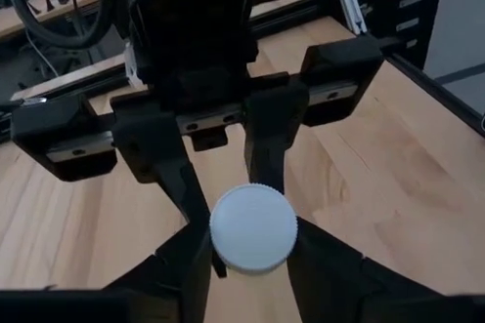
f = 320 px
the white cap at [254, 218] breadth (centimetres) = 2.5
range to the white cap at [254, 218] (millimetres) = 95
